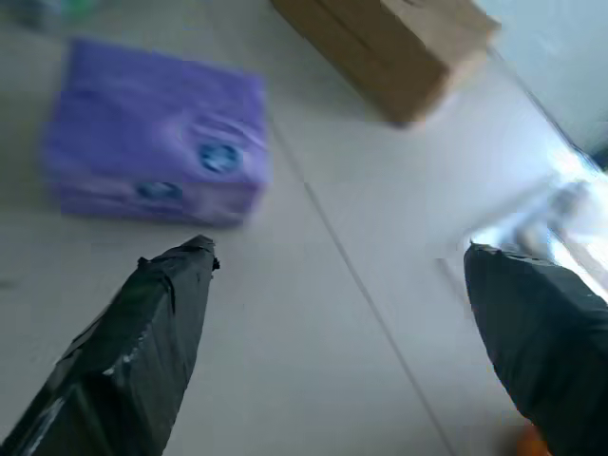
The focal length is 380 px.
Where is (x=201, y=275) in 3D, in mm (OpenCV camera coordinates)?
(-23, 11, 88)

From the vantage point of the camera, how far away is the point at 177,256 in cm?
8.3

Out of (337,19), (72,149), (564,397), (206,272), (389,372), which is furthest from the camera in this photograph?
(337,19)

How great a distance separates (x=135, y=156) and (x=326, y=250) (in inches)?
6.48

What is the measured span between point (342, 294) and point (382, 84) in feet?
0.746

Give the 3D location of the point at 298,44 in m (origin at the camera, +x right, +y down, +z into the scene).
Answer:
(0.000, -0.204, 0.414)

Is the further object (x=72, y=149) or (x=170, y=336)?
(x=72, y=149)

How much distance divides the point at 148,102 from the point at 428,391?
0.282 metres

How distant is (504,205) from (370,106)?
0.608 feet

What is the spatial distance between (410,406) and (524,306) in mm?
234

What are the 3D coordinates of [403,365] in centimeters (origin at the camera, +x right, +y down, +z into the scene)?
(8.0, 10.6, 28.6)

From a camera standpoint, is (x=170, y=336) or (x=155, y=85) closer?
(x=170, y=336)

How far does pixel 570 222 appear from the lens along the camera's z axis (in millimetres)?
429

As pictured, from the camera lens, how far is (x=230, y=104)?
0.820ft

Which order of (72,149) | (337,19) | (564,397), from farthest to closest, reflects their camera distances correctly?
1. (337,19)
2. (72,149)
3. (564,397)

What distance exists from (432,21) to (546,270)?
1.230ft

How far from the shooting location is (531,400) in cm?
7.2

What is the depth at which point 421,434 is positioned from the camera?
26.5cm

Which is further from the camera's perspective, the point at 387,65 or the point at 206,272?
the point at 387,65

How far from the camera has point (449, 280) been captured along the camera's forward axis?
33.8 cm

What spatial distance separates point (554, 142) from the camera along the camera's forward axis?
0.528 meters

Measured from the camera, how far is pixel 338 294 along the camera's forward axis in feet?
0.976

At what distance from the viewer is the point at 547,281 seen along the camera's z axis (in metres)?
0.069
